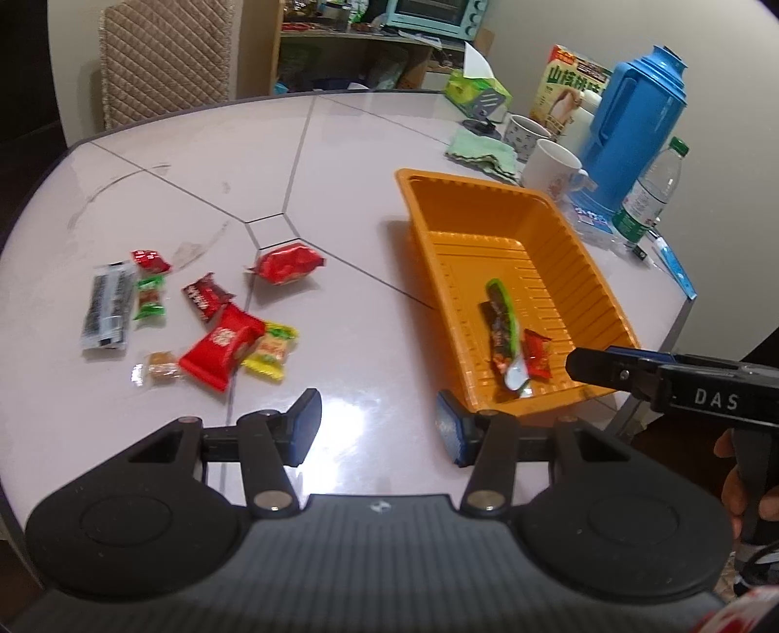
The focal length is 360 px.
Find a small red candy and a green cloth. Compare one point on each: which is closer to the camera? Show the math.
Small red candy: pixel (290, 262), depth ~ 30.8 cm
Green cloth: pixel (493, 157), depth ~ 53.4 cm
Depths: 30.8 < 53.4
Answer: small red candy
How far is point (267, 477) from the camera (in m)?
0.067
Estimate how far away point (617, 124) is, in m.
0.455
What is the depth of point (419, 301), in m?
0.356
